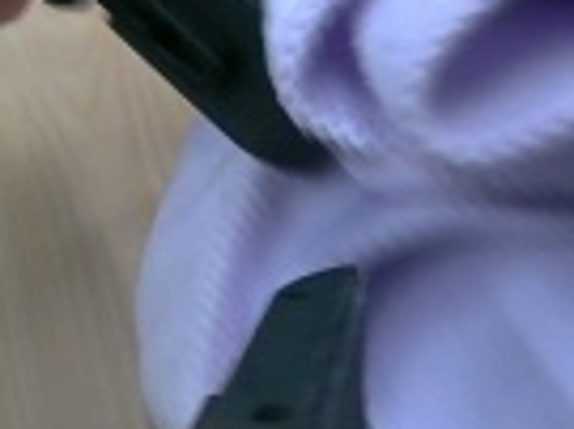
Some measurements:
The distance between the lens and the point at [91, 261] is 259 millimeters.
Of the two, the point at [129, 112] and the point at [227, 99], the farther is the point at [129, 112].
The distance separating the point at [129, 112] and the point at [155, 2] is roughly 155 millimeters.
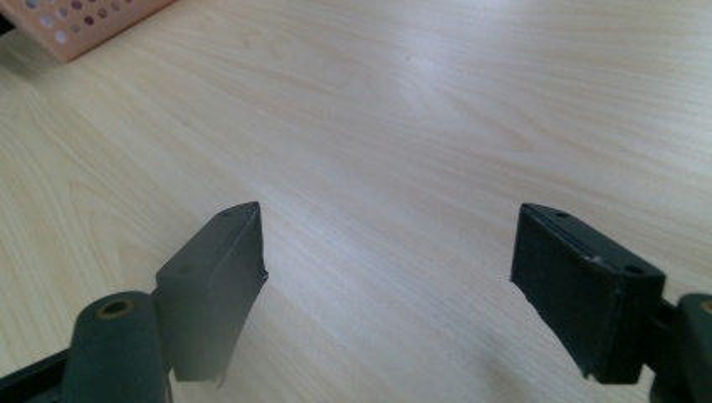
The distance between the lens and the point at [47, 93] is 332 millimeters.
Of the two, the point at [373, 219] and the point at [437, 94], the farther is the point at [437, 94].
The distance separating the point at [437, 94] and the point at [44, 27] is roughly 369 millimeters.
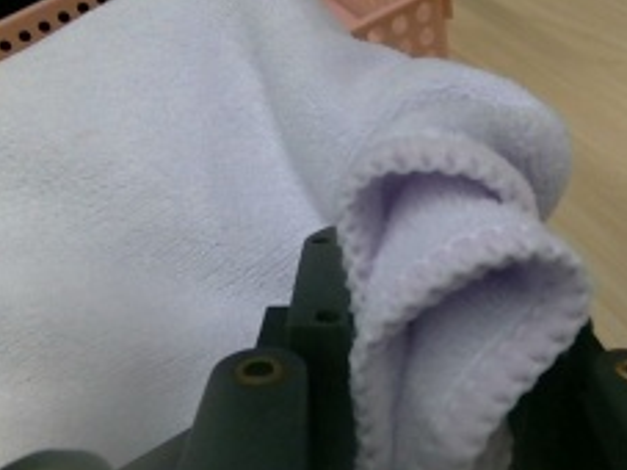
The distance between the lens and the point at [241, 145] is 153 millimeters.
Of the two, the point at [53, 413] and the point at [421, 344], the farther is the point at [53, 413].
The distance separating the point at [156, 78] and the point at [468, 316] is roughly 126 millimeters.
